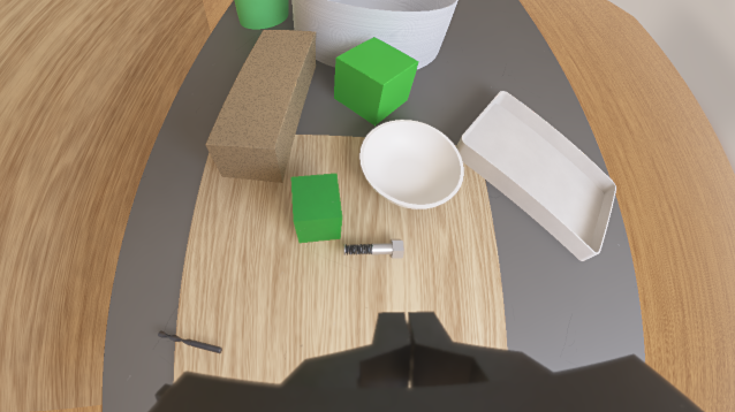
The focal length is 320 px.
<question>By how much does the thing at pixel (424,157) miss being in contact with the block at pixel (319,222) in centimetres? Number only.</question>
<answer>3</answer>
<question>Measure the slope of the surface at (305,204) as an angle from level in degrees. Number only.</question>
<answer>0</answer>
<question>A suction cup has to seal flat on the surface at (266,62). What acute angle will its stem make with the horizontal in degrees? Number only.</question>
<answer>90</answer>
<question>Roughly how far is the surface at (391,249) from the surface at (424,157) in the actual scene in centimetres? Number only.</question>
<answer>11</answer>
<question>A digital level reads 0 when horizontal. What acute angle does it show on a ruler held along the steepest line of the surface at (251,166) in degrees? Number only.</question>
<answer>90</answer>
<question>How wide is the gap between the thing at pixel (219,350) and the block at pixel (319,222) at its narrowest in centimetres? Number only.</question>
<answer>11</answer>
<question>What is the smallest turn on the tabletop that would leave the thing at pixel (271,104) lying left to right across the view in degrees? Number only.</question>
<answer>85</answer>
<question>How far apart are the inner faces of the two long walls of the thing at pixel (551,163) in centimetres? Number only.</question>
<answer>12</answer>
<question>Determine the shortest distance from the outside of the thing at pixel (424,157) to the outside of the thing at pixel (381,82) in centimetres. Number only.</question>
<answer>2</answer>
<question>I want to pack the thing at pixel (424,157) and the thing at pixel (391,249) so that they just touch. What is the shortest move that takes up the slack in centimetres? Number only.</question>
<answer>3</answer>
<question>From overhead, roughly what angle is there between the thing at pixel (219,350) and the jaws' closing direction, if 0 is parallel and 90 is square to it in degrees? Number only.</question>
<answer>6</answer>
